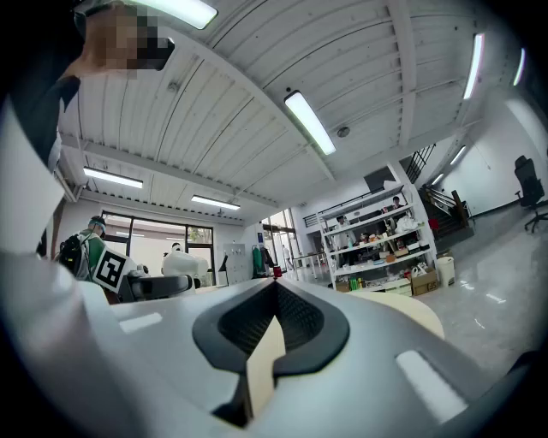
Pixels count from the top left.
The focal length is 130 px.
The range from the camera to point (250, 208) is 385 cm.
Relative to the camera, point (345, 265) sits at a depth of 226 cm.
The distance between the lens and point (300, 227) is 497 cm.
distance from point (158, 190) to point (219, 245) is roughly 227 cm
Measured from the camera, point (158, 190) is 223 cm away.
